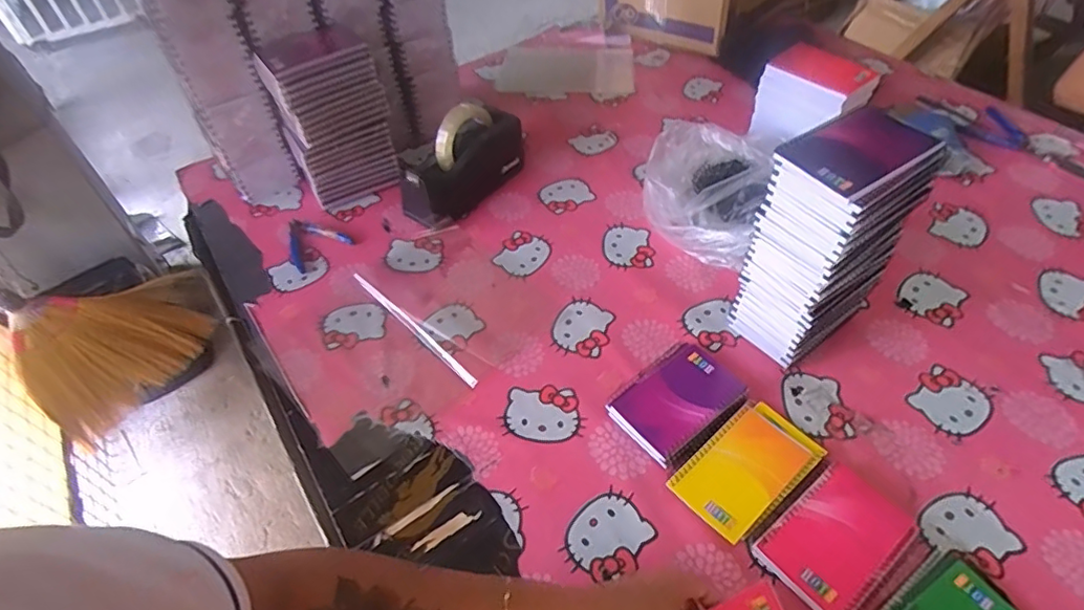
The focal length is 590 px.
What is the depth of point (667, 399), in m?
0.634
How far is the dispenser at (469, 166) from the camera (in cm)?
87.5
